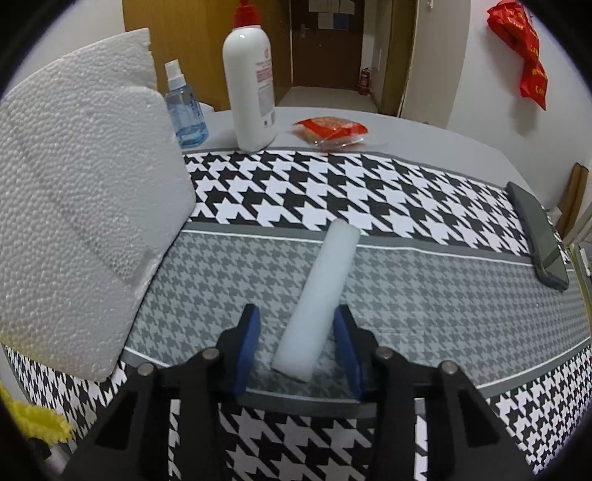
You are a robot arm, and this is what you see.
Along the viewing direction, how far away is the white foam stick @ [322, 292]?
=> 0.127m
Looking at this photo, what's the depth of the houndstooth tablecloth @ [426, 207]?
=> 0.181m
How far away from the viewer does the spot at pixel [347, 117] sit?
=> 0.296m
If I'm looking through this camera, how far away is the spot at pixel [201, 73]?
=> 0.890m
Camera distance of the spot at pixel [445, 305]?
=> 0.127m
